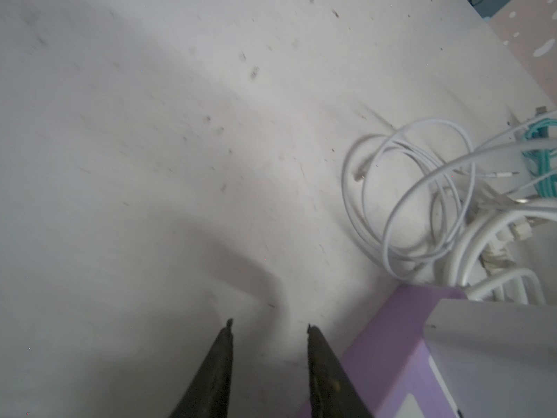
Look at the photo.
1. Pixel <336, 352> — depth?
Around 122 millimetres
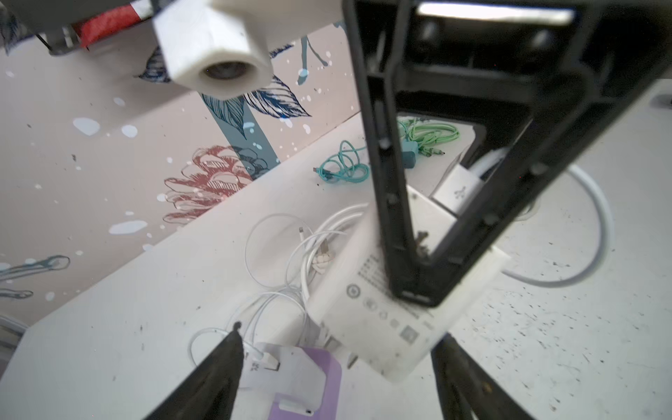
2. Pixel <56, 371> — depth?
Around 356 millimetres
